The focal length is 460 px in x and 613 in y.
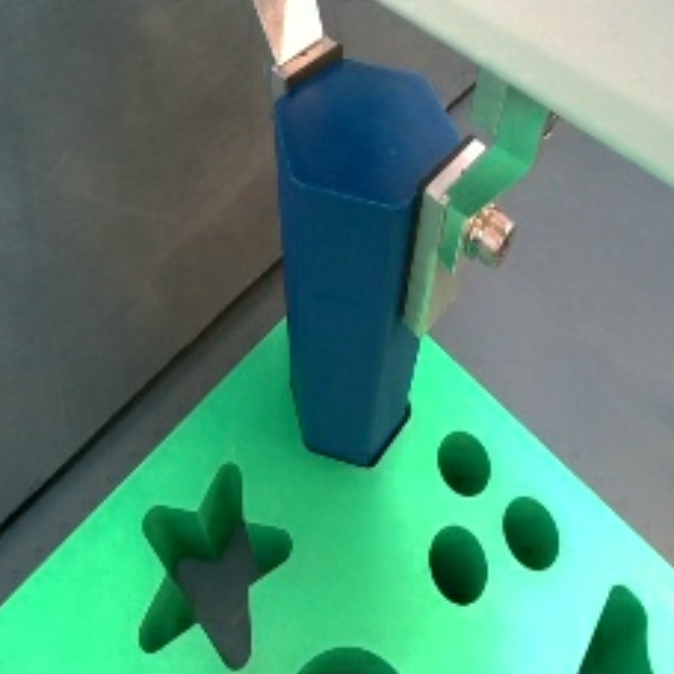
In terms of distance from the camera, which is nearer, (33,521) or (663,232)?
(33,521)

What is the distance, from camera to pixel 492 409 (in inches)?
7.96

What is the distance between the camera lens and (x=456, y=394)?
205 millimetres

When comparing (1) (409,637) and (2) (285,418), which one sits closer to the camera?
(1) (409,637)

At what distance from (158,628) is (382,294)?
4.98 inches

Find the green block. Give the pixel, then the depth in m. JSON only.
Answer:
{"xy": [350, 563], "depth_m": 0.170}

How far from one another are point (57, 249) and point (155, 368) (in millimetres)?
66

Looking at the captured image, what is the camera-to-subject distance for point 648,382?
27.4 cm

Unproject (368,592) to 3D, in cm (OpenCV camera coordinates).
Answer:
(1.1, 6.9, 16.6)

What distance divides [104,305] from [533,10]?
224mm

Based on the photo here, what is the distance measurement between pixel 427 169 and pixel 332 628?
11.9 centimetres

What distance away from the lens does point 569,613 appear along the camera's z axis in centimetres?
16.5

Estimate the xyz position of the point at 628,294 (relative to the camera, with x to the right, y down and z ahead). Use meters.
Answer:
(0.193, -0.021, 0.305)

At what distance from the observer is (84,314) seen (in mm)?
229

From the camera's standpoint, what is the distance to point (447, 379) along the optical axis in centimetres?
20.8

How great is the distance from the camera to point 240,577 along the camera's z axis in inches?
8.20

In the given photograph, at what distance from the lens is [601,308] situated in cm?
29.8

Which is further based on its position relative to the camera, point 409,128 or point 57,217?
point 57,217
